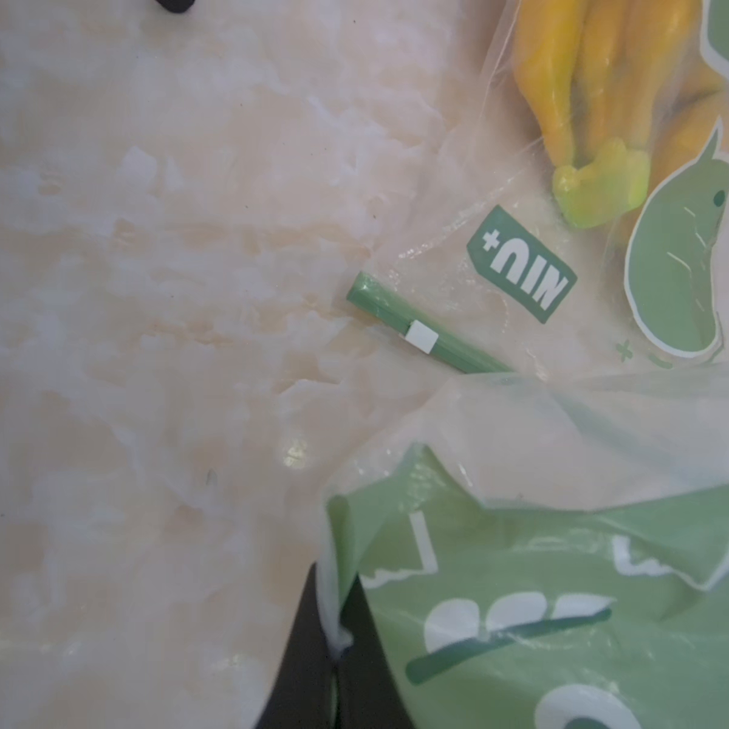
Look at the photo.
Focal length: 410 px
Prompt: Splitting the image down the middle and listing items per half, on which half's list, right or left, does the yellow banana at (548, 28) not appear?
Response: left

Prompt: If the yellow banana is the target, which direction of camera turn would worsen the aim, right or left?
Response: left

